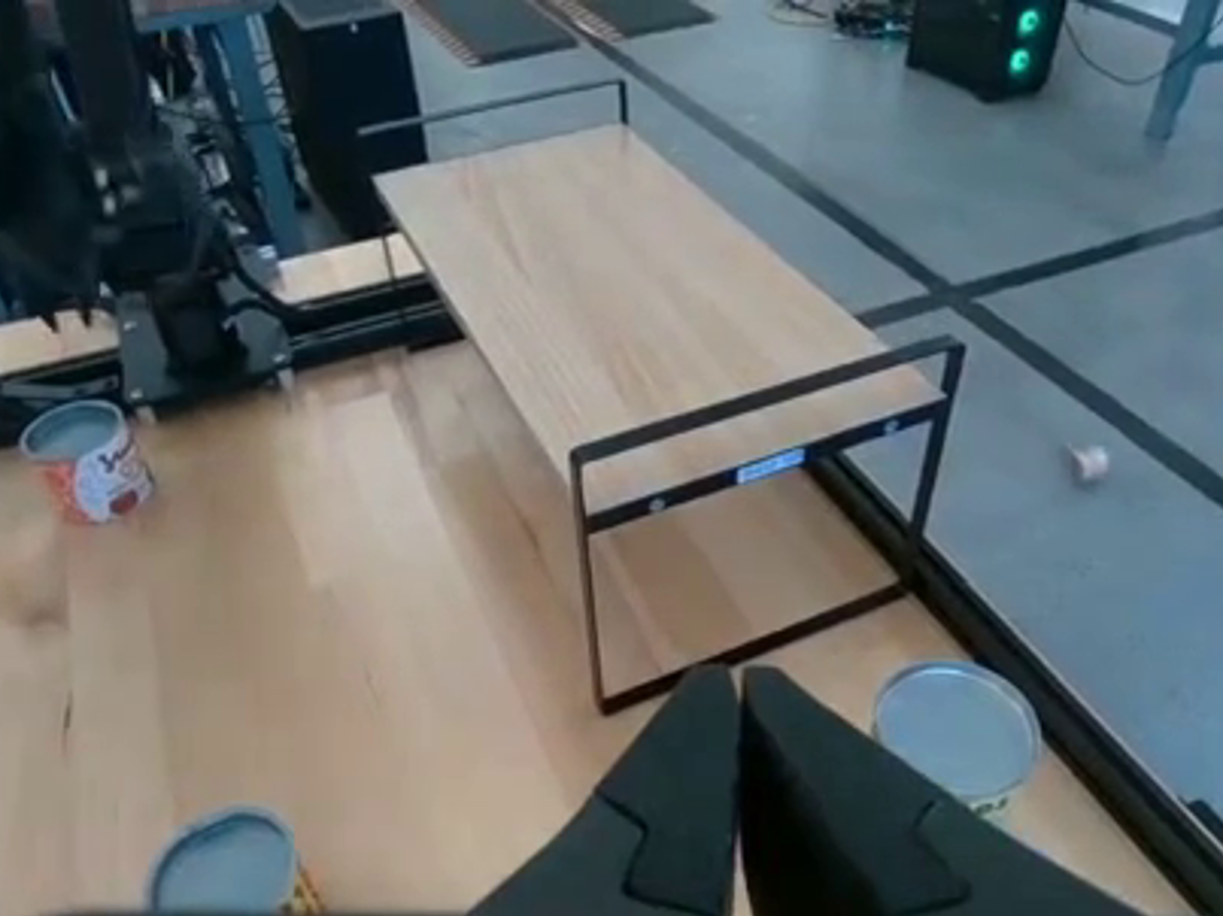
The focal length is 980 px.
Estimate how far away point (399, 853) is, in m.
0.48
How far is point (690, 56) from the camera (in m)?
3.83
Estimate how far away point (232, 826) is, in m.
0.43
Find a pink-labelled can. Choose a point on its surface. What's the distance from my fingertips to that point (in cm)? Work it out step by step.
Where the fingertips would meet: pixel (729, 705), depth ≈ 10.9 cm
Pink-labelled can: pixel (77, 441), depth ≈ 64.4 cm
Forward = object depth - fingertip depth = 64.4 - 10.9 = 53.5 cm
Right of the fingertips ≈ -38.1 cm
Down from the fingertips ≈ -8.4 cm
Straight-line distance = sqrt(forward^2 + right^2 + down^2) = sqrt(53.5^2 + (-38.1)^2 + (-8.4)^2) = 66.2 cm
